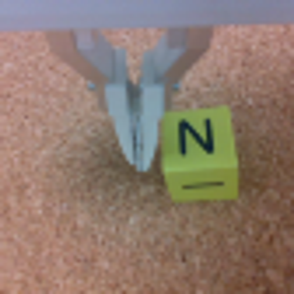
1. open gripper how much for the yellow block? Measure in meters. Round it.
0.03 m
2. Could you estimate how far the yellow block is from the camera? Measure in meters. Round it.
0.17 m
